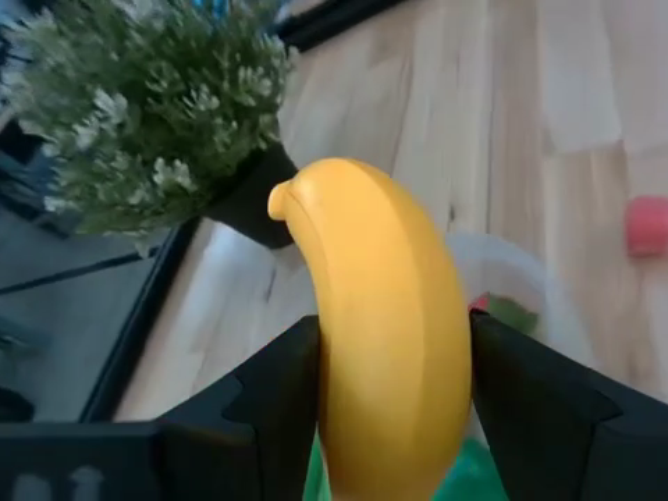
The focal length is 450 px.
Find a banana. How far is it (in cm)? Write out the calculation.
Location: (395, 352)
Endpoints: (322, 341), (465, 308)
Apparent size = √((465 - 322)² + (341 - 308)²) = 147 px
Physical size ≈ 2.9 cm
Depth = focal length · physical size / apparent size = 450 · 2.9 / 147 = 8.9 cm
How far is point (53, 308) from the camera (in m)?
2.97
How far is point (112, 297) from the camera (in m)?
2.60
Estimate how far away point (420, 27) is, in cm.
45.8
